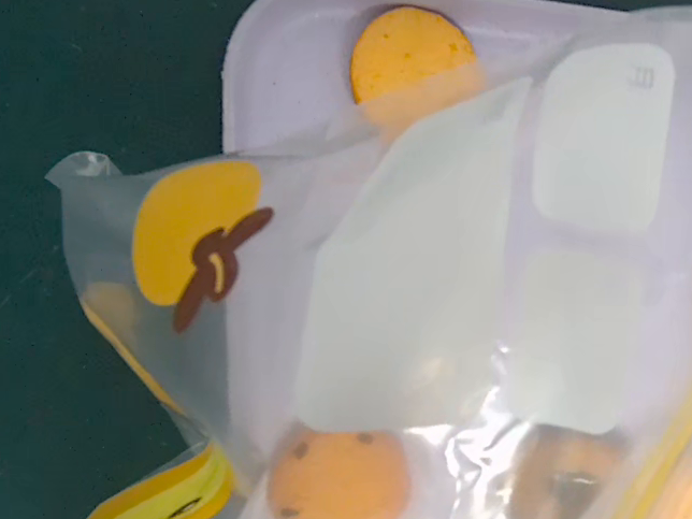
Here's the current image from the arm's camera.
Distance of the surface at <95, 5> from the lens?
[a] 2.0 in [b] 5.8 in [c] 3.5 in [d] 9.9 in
[d] 9.9 in
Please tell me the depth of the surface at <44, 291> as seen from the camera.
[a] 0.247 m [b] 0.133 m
[a] 0.247 m
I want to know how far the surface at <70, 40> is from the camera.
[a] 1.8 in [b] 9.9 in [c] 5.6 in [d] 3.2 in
[b] 9.9 in
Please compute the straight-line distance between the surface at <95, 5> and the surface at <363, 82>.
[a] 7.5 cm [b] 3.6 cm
[a] 7.5 cm
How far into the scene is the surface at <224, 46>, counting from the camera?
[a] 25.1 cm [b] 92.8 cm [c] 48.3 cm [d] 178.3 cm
[a] 25.1 cm
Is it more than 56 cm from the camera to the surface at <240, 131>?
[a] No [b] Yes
[a] No
